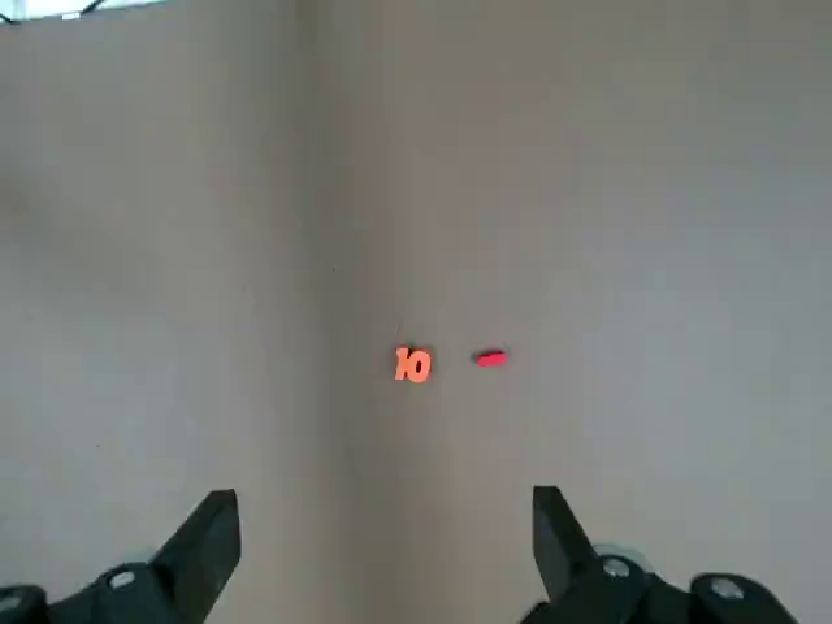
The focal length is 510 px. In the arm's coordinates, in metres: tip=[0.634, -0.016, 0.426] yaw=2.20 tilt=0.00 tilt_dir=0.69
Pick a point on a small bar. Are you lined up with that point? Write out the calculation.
Small bar: pixel (493, 360)
Going straight down, the gripper lands at: (411, 317)
Gap right in the picture: about 0.093 m
Gap up in the picture: about -0.049 m
Picture right, in the arm's axes = (cos(yaw), sin(yaw)) = (cos(2.20), sin(2.20)) = (-0.589, 0.808)
Picture up, in the arm's axes = (-sin(yaw), cos(yaw)) = (-0.808, -0.589)
Move = gap right * picture right + gap up * picture up = 0.093 * (-0.589, 0.808) + (-0.049) * (-0.808, -0.589) = (-0.015, 0.104) m
Goal = tip + move = (0.634, -0.016) + (-0.015, 0.104) = (0.619, 0.088) m
Length of the move = sqrt((-0.015)^2 + 0.104^2) = 0.105 m
Lined up (within 0.02 m)? 0.105 >= 0.02, so no
